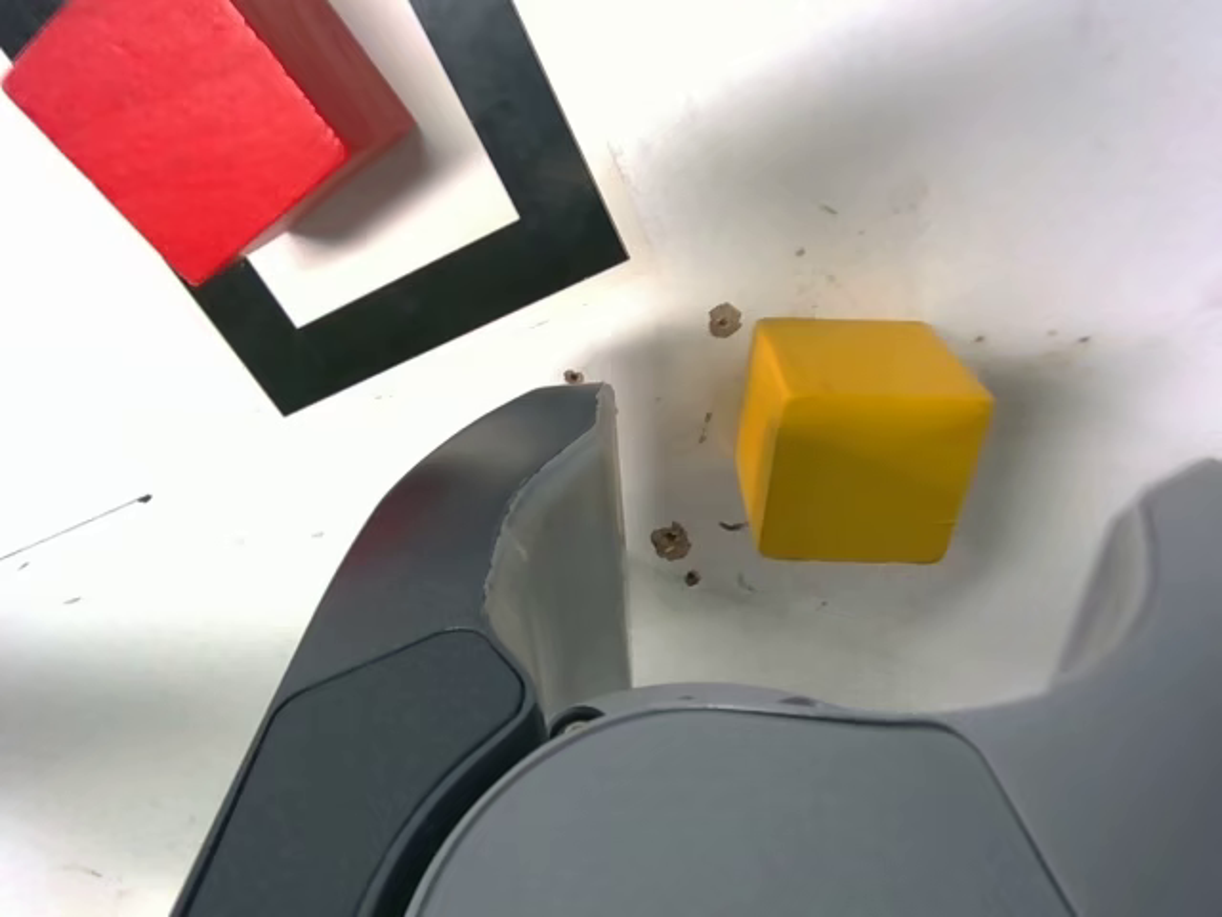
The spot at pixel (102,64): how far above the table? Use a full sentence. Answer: Measured up from the table, the spot at pixel (102,64) is at 4.1 cm.
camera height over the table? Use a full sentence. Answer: The camera is 16.6 cm above the table.
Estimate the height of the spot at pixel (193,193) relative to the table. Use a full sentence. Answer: Relative to the table, the height of the spot at pixel (193,193) is 4.1 cm.
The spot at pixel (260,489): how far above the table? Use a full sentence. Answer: Measured up from the table, the spot at pixel (260,489) is at 0.0 cm.
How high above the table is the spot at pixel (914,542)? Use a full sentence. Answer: Relative to the table, the height of the spot at pixel (914,542) is 4.5 cm.
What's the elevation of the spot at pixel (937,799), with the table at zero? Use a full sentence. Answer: The spot at pixel (937,799) is 13.3 cm above the table.
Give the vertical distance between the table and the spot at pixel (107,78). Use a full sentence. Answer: The spot at pixel (107,78) is 4.1 cm above the table.
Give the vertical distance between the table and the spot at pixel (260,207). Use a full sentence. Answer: The spot at pixel (260,207) is 4.1 cm above the table.
